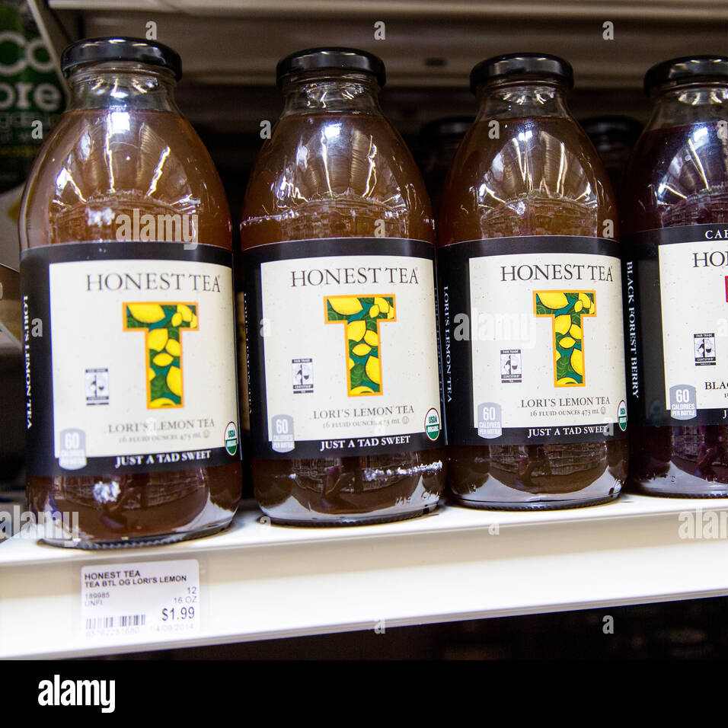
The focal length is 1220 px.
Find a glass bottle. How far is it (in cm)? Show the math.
Location: (127, 311)
Edges: (119, 38), (135, 541)
Span in pixels = √((135 - 119)² + (541 - 38)²) = 503 px
Actual span ≈ 17.6 cm
Depth = focal length · actual span / span in pixels = 1220 · 17.6 / 503 = 42.7 cm
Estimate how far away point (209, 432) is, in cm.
43.3
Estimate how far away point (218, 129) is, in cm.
60.0
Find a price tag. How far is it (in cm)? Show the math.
Location: (141, 599)
Edges: (82, 605), (201, 595)
Span in pixels = √((201 - 82)² + (605 - 595)²) = 119 px
Actual span ≈ 4.0 cm
Depth = focal length · actual span / span in pixels = 1220 · 4.0 / 119 = 41.0 cm
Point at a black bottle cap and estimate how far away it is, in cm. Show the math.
Location: (121, 53)
Edges: (62, 52), (178, 55)
Span in pixels = √((178 - 62)² + (55 - 52)²) = 116 px
Actual span ≈ 4.2 cm
Depth = focal length · actual span / span in pixels = 1220 · 4.2 / 116 = 44.2 cm
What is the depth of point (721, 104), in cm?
51.5
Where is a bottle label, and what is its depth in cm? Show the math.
Location: (128, 359)
Edges: (119, 244), (138, 471)
Span in pixels = √((138 - 119)² + (471 - 244)²) = 228 px
Actual span ≈ 7.9 cm
Depth = focal length · actual span / span in pixels = 1220 · 7.9 / 228 = 42.3 cm
